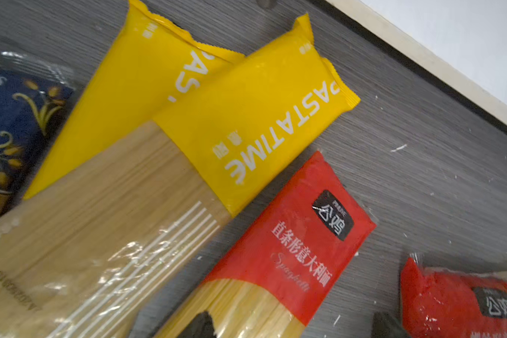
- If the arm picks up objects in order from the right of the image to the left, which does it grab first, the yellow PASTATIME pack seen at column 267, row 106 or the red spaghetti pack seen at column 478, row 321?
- the red spaghetti pack
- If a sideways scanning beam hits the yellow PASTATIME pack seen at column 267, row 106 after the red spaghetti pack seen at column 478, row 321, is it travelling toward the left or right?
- left
